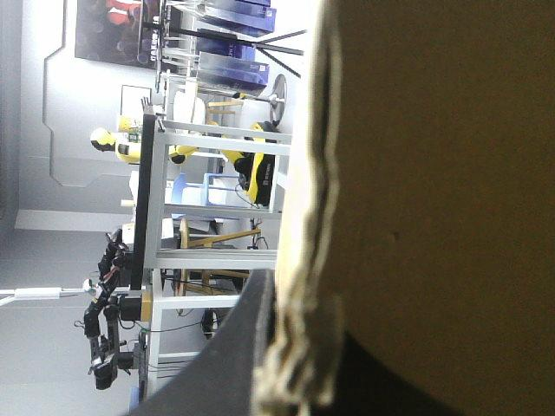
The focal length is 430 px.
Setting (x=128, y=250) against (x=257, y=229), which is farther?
(x=257, y=229)

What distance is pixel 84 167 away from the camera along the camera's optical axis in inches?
198.56

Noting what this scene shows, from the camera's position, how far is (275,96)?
357.4 centimetres

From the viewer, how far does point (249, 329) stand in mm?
85

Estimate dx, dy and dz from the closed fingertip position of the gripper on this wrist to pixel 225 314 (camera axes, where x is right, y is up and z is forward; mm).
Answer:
(-253, -635, 2119)

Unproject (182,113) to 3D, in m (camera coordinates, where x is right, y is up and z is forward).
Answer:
(-0.758, 0.610, 3.556)

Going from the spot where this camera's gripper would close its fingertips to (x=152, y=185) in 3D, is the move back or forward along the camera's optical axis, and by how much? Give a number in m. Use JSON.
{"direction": "forward", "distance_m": 1.711}

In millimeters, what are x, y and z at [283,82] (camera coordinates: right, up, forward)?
(73, 848, 3493)

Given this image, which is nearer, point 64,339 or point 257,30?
point 257,30

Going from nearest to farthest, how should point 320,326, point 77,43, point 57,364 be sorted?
1. point 320,326
2. point 57,364
3. point 77,43

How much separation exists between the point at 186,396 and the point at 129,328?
7.322 feet

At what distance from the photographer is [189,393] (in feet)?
0.210

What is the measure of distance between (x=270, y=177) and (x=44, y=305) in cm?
233.8

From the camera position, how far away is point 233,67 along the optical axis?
2.285m

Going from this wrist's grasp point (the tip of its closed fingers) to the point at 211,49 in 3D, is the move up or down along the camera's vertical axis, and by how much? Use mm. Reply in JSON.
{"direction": "up", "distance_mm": 814}

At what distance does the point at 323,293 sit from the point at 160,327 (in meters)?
2.038

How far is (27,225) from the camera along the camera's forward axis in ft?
16.589

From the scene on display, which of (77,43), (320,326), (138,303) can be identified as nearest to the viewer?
(320,326)

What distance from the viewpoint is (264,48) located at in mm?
2486

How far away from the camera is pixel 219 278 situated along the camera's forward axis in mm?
3720

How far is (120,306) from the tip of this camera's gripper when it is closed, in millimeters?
1946

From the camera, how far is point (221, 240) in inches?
141.80

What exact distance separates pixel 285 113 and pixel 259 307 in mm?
3476

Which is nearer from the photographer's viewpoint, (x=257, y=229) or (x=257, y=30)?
(x=257, y=30)

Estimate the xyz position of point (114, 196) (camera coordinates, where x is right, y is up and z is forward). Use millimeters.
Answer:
(-1946, -119, 5267)

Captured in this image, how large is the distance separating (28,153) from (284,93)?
317.1 cm

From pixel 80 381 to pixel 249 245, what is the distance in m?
1.619
